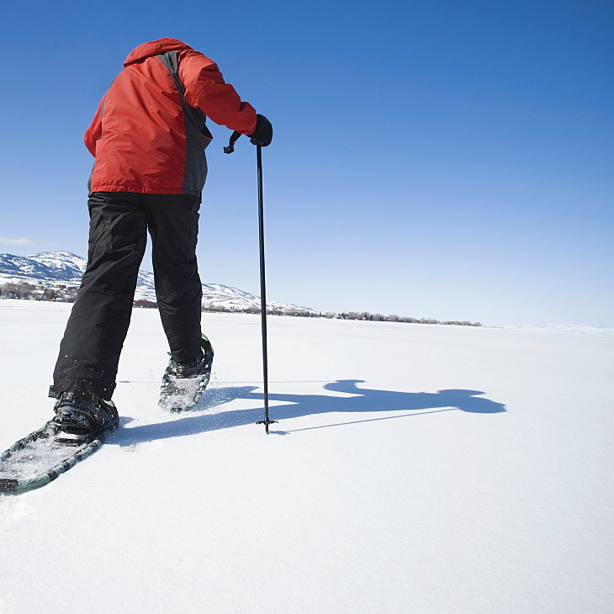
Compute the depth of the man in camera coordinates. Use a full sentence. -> The distance from the camera to the man is 186 centimetres.
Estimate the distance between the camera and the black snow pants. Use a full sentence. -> The estimated depth of the black snow pants from the camera is 175 centimetres.
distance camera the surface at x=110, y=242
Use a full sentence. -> The estimated depth of the surface at x=110, y=242 from the camera is 177 centimetres.
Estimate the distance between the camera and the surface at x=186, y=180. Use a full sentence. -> The z-distance from the camera to the surface at x=186, y=180 is 191 centimetres.
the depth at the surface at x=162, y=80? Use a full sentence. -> The camera is separated from the surface at x=162, y=80 by 188 centimetres.
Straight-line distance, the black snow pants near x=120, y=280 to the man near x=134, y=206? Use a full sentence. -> The distance of the black snow pants near x=120, y=280 from the man near x=134, y=206 is about 32 centimetres.
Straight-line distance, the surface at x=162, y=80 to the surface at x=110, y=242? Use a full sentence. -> The real-world distance between the surface at x=162, y=80 and the surface at x=110, y=242 is approximately 70 centimetres.
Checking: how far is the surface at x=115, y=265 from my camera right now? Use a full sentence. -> In this image, the depth of the surface at x=115, y=265 is roughly 174 centimetres.
